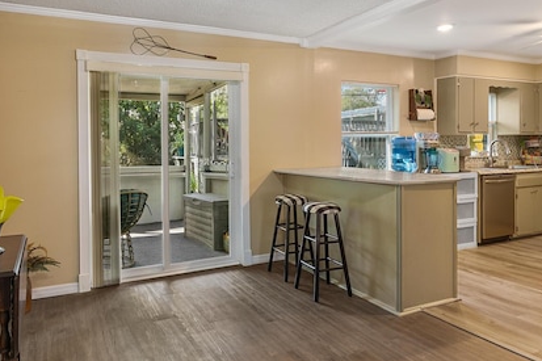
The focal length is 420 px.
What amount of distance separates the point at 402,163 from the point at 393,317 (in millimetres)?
2620

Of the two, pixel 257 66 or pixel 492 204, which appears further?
pixel 492 204

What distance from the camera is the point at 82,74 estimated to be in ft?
11.4

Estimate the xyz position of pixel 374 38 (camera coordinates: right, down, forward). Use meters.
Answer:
(1.18, -1.63, 4.78)

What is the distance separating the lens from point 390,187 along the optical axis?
3.26 metres

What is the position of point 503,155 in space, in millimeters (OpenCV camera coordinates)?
(3387, -388, 6421)

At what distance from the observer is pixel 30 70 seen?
3288 mm

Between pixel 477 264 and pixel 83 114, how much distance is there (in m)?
4.20

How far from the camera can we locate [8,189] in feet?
10.8

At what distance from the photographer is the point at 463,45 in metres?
5.24

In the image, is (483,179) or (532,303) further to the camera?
(483,179)

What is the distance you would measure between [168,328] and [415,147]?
12.4 feet

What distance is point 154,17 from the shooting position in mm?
3641

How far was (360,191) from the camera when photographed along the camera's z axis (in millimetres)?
3573

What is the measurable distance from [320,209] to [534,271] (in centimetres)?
243

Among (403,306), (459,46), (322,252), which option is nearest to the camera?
(403,306)

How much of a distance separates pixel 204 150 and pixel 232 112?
51 centimetres

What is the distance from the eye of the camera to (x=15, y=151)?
3.28 m

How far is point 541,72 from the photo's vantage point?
625 centimetres

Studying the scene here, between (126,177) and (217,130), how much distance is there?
1.08 meters

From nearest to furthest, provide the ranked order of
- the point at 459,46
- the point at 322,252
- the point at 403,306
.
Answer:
the point at 403,306
the point at 322,252
the point at 459,46

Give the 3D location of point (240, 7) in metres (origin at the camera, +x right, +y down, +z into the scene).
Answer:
(-0.26, -1.49, 3.47)

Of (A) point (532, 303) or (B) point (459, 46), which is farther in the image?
(B) point (459, 46)
